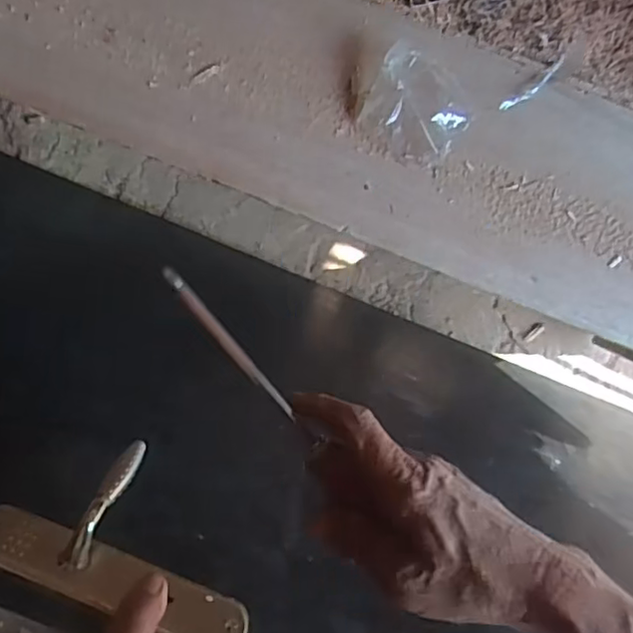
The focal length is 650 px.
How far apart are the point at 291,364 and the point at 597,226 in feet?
2.261

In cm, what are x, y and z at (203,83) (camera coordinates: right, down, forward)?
(-7.2, -14.8, 41.5)

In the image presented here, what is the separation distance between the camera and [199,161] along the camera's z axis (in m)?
0.422

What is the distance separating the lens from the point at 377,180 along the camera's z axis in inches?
16.63

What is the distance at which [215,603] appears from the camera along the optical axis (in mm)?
441

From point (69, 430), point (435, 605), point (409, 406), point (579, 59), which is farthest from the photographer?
point (579, 59)

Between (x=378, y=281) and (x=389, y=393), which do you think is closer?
(x=389, y=393)

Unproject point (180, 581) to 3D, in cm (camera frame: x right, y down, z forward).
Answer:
(-9.4, 18.4, 44.5)

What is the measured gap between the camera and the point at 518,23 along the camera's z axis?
3.352 feet

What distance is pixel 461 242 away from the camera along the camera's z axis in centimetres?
42.6

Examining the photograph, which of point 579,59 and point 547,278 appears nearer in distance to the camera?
point 547,278

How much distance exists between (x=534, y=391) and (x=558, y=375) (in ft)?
0.444

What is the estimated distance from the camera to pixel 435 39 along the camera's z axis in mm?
401

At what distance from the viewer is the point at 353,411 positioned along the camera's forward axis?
13.94 inches

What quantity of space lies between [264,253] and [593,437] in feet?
1.924

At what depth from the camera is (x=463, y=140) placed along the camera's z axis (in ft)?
1.357

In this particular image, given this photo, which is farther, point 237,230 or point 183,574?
point 237,230

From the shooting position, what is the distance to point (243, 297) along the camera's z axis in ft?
3.630

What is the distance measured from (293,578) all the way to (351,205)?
0.286 m

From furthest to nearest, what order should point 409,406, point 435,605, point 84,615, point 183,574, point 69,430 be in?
point 409,406, point 69,430, point 183,574, point 84,615, point 435,605

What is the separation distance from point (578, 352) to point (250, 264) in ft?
1.935

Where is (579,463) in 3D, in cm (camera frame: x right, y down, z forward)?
(34.4, 19.2, 85.0)

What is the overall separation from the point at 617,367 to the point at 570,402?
183 millimetres
